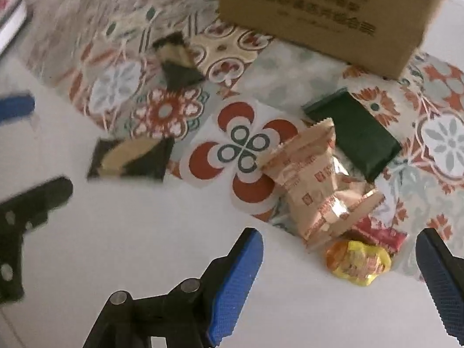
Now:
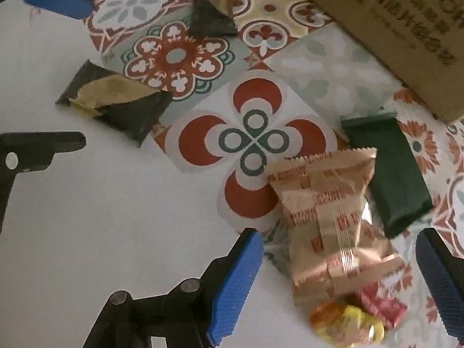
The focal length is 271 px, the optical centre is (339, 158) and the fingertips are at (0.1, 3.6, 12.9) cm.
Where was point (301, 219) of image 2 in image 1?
[290, 185]
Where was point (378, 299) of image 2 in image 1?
[374, 230]
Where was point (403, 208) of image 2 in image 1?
[375, 157]
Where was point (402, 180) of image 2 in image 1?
[367, 136]
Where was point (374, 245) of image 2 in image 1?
[352, 187]
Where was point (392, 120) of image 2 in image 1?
[344, 94]
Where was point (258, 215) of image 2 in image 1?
[264, 198]
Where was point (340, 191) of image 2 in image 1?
[311, 155]
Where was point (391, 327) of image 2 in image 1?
[395, 252]
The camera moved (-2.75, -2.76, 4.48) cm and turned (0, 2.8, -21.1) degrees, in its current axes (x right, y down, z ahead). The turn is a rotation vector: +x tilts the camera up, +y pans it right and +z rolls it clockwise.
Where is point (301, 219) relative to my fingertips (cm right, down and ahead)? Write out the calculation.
Match in image 1: (290, 185)
Lens distortion: small
With the camera's turn undone = (290, 185) rotated by (0, -2.8, 21.1) degrees = (270, 163)
Disparity in y = 163 - 219 = -56 px
Pixels from centre = 163 - 158 = 5 px
Depth = (focal length * move down - pixels from centre * move ahead) / disparity = (271 * (-2.76) - 5 * 4.48) / (-56) = (-747.96 - 22.4) / (-56) = -770.36 / (-56) = 13.8 cm
Right of the camera = (x - centre x) * depth / focal length = (301 - 339) * 13.8 / 271 = -1.9 cm
Down from the camera = (y - centre y) * depth / focal length = (219 - 158) * 13.8 / 271 = 3.1 cm
Offset = (right, down, depth) - fingertips = (-1.9, 3.1, 13.8) - (0.1, 3.6, 12.9) = (-2.0, -0.5, 0.9) cm
Between the fingers? maybe
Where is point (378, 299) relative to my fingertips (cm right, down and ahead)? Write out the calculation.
Match in image 1: (374, 230)
Lens distortion: too large to triangulate
Depth: about 14.4 cm
Right of the camera: about 2.3 cm
Down from the camera: about 8.3 cm
Offset = (right, down, depth) - fingertips = (2.3, 8.3, 14.4) - (0.1, 3.6, 12.9) = (2.2, 4.7, 1.5) cm
Between the fingers? no
